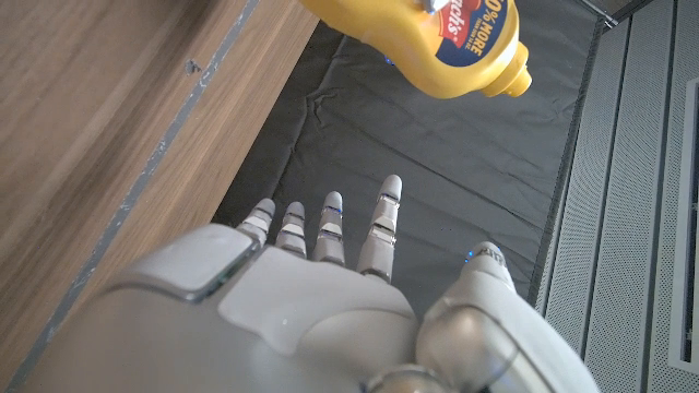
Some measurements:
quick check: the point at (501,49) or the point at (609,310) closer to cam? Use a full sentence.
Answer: Looking at the point at (501,49) and the point at (609,310), the camera sits closer to the point at (501,49).
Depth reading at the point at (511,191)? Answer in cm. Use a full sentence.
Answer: Measured from the camera, the point at (511,191) is 70.4 centimetres away.
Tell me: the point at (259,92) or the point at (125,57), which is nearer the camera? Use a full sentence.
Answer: Depth-wise, of the point at (259,92) and the point at (125,57), the nearer is the point at (125,57).
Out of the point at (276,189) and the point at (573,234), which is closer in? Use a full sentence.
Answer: Out of the point at (276,189) and the point at (573,234), closest to the camera is the point at (276,189).
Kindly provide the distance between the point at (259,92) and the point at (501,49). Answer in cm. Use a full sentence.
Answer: A string stretched from the point at (259,92) to the point at (501,49) would measure 39.4 centimetres.
